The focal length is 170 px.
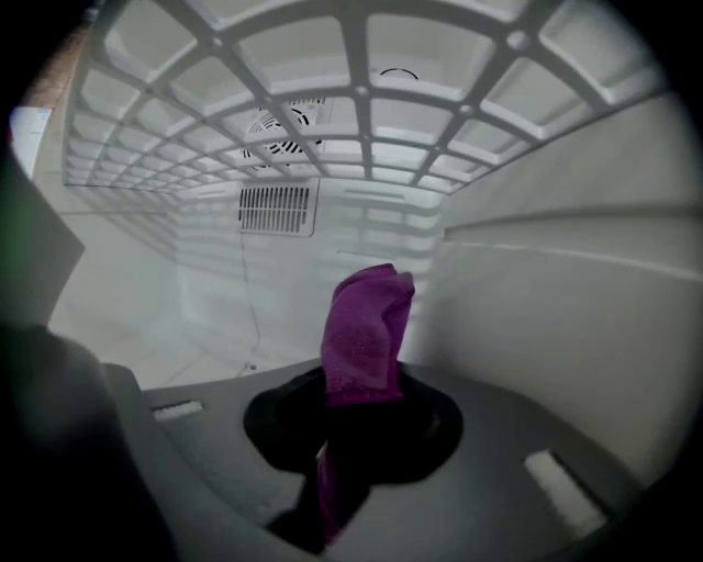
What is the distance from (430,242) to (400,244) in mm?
27

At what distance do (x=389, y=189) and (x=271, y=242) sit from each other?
128 mm

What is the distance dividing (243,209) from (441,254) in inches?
8.08

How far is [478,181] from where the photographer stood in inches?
3.06

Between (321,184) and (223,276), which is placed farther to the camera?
(223,276)

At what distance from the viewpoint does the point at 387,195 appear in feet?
0.46

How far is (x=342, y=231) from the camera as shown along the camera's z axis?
151 mm

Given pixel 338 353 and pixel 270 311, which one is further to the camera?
pixel 270 311

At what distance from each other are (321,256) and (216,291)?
6.14 inches

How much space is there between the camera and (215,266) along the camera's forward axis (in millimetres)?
174

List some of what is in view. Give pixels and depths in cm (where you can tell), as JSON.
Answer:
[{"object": "vent grille", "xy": [277, 206], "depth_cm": 15.3}, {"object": "white wire shelf", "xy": [364, 98]}, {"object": "purple cloth", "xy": [368, 325], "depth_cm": 8.8}]

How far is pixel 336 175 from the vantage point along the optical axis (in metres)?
0.12

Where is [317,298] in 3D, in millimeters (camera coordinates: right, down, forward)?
(-41, 20, 168)

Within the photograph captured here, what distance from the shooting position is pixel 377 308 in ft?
0.32

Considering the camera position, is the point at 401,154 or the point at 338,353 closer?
the point at 338,353

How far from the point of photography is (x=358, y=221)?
148mm

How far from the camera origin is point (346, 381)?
0.244ft

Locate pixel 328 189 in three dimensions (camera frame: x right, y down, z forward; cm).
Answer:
(-2.7, -8.4, 14.5)
